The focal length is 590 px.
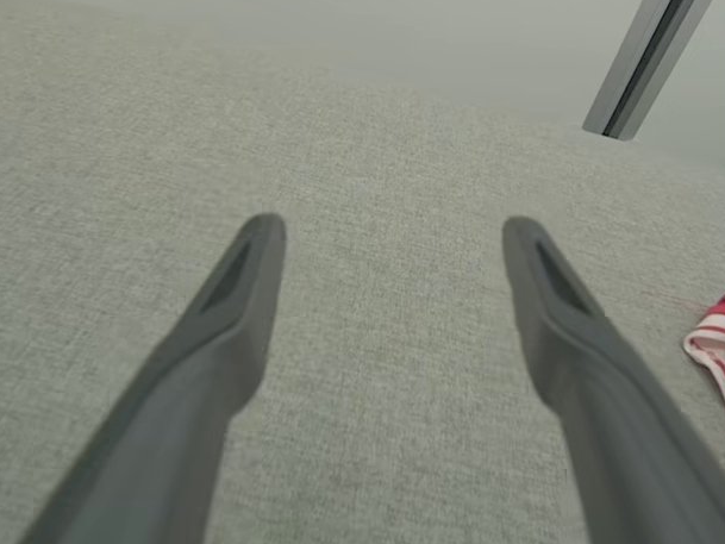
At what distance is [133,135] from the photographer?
278 mm

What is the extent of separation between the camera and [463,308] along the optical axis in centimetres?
22.8

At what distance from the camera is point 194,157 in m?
0.272

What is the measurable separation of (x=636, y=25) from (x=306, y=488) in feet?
2.112

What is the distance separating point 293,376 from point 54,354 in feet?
0.236

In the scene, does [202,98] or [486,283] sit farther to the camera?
[202,98]

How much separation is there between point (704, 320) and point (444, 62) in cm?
51.9

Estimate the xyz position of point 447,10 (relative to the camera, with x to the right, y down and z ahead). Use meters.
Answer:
(0.098, -0.302, 0.631)

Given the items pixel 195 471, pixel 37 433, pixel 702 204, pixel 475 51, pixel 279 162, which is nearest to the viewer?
pixel 195 471

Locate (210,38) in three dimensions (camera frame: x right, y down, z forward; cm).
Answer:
(-10.7, -16.4, 39.9)

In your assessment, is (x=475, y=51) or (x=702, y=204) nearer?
(x=702, y=204)

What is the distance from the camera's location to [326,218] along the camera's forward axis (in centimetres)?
25.5

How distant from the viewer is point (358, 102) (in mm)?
355

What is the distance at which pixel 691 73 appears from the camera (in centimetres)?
63.9

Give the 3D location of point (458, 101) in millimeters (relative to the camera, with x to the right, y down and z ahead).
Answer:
(68, -120, 393)

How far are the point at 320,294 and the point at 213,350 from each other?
0.140 m

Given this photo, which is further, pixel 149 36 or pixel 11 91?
pixel 149 36

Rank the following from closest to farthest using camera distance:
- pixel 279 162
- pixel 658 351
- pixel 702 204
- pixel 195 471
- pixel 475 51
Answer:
pixel 195 471
pixel 658 351
pixel 279 162
pixel 702 204
pixel 475 51

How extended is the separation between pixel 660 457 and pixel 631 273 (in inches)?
8.69

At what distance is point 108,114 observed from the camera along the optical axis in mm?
290

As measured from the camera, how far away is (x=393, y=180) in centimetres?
28.8

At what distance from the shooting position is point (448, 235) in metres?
0.261

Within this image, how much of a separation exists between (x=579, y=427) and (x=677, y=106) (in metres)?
0.731
